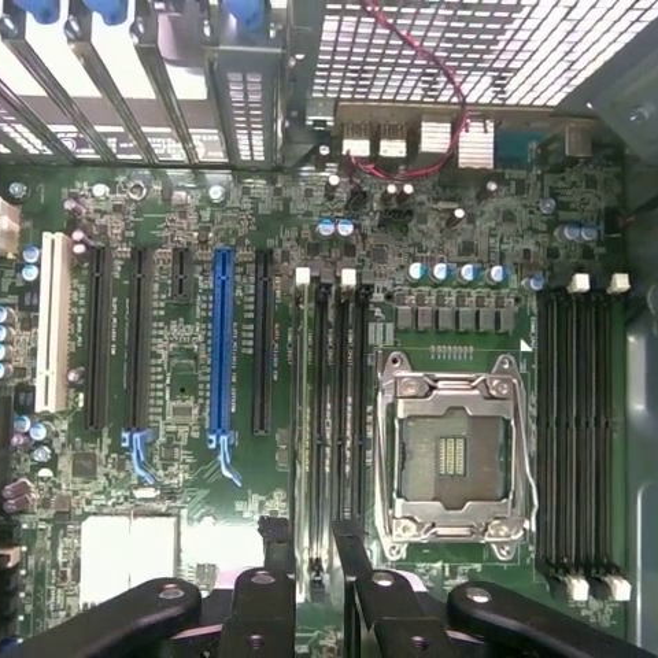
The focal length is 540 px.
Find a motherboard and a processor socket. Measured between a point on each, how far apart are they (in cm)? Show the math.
Motherboard: at (306, 346), depth ≈ 27.3 cm
Processor socket: at (453, 465), depth ≈ 27.1 cm
Difference in the image plane ≈ 9.5 cm
Depth difference = 27.3 − 27.1 = 0.2 cm
Distance = √(difference in the image plane² + depth difference²) = √(9.5² + 0.2²) = 9.5 cm
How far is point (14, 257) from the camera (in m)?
0.27
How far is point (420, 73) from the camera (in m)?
0.22
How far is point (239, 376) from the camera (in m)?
0.27
